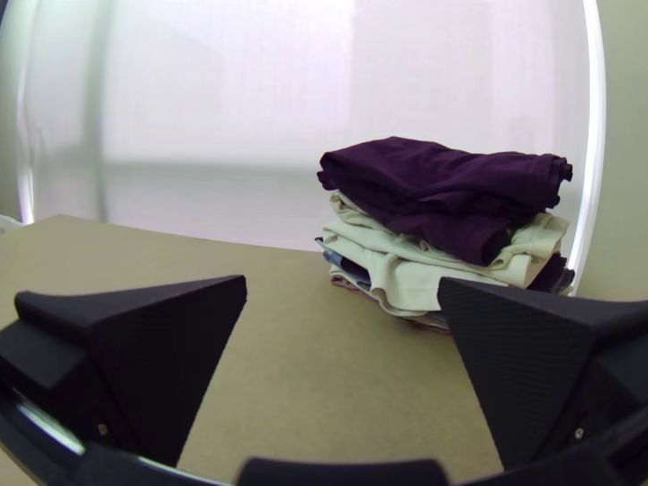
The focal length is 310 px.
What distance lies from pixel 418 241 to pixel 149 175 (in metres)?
0.705

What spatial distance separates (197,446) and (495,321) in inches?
8.75

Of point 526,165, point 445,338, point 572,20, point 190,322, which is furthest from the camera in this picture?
point 572,20

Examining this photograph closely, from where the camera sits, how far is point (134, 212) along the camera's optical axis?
75.4cm

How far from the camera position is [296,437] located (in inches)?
7.93

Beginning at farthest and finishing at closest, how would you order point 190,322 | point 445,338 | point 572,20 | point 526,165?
point 572,20 > point 445,338 > point 526,165 > point 190,322

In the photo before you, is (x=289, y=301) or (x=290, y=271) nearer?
(x=289, y=301)

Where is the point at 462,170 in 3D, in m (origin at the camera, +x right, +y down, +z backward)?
(0.139, -0.071, -0.283)

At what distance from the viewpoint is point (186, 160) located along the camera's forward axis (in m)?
0.681

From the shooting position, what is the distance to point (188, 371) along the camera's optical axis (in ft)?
0.242

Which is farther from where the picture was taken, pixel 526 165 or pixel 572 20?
pixel 572 20

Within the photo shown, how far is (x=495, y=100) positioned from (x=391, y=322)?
1.654ft

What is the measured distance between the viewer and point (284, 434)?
20.4 cm

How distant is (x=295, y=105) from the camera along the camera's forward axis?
60.0cm

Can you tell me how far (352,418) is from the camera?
8.74 inches

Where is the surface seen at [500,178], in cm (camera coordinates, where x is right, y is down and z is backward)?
(16.1, -5.5, -24.4)

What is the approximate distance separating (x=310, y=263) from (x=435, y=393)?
0.329 meters

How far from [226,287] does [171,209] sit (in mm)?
735

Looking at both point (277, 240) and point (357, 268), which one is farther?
point (277, 240)

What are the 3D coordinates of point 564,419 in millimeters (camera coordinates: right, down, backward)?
(48, 39, -41)

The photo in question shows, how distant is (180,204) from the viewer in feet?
2.356

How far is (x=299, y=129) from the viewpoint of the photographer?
2.018ft

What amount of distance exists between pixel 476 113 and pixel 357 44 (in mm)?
287
